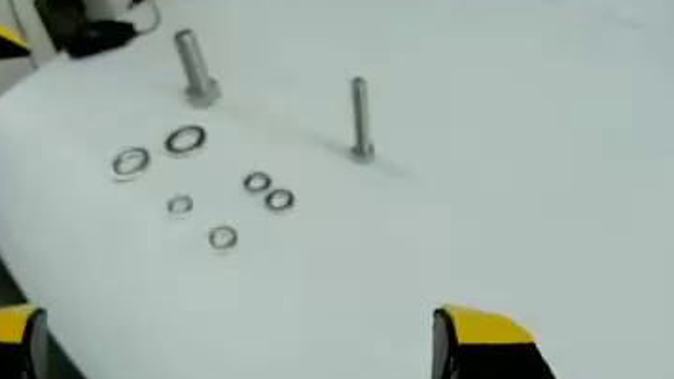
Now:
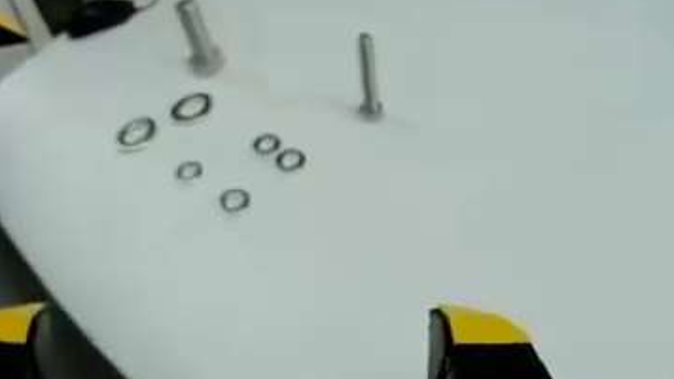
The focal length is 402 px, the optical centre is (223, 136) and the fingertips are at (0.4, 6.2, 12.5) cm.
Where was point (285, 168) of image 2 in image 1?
[274, 208]
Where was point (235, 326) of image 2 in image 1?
[220, 360]
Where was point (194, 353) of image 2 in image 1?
out of view
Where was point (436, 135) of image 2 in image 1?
[426, 178]
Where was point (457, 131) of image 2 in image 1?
[447, 175]
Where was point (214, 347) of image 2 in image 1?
out of view
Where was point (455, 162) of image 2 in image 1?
[443, 205]
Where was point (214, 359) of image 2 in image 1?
out of view
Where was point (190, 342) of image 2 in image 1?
[176, 373]
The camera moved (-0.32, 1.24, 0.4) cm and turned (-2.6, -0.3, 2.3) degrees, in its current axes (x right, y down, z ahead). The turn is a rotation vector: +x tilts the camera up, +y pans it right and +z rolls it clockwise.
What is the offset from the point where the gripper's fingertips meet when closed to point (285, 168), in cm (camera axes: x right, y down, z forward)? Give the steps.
In image 1: (274, 208)
Lens distortion: small
With the camera's turn undone = (274, 208) rotated by (2.6, 0.3, -2.3) degrees = (278, 187)
Disparity in y = 187 - 168 = 19 px
Pixels from centre = 187 - 136 = 51 px
Depth = (focal length * move down - pixels from centre * move ahead) / disparity = (402 * 1.24 - 51 * 0.4) / 19 = (498.48 - 20.4) / 19 = 478.08 / 19 = 25.2 cm
Right of the camera = (x - centre x) * depth / focal length = (285 - 223) * 25.2 / 402 = 3.9 cm
Down from the camera = (y - centre y) * depth / focal length = (168 - 136) * 25.2 / 402 = 2.0 cm
Offset = (right, down, depth) - fingertips = (3.9, 2.0, 25.2) - (0.4, 6.2, 12.5) = (3.5, -4.2, 12.7) cm
If I closed now, would that point be between the fingertips? no
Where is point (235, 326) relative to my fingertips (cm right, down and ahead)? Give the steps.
In image 1: (220, 360)
Lens distortion: too large to triangulate
Depth ≈ 18.1 cm
Right of the camera ≈ 0.6 cm
Down from the camera ≈ 9.3 cm
Offset = (right, down, depth) - fingertips = (0.6, 9.3, 18.1) - (0.4, 6.2, 12.5) = (0.2, 3.1, 5.6) cm
If I closed now, would that point be between the fingertips? no
